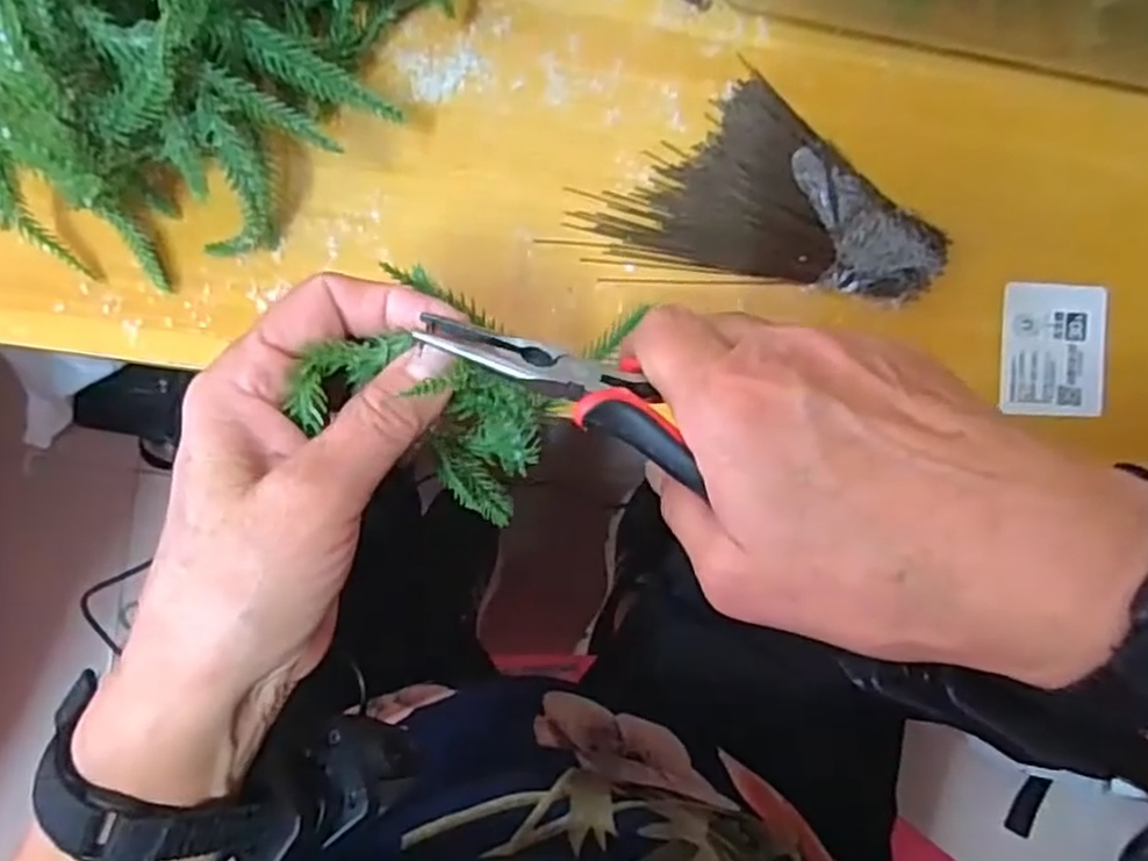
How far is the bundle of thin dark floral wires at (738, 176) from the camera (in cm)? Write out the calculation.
Edges: (720, 99), (933, 282)
Actual size ~ 12.0 cm
Apparent size = sqrt((933 - 720)**2 + (282 - 99)**2) = 281 px
Focal length ~ 810 px
Depth = focal length * actual size / apparent size = 810 * 12.0 / 281 = 34.6 cm
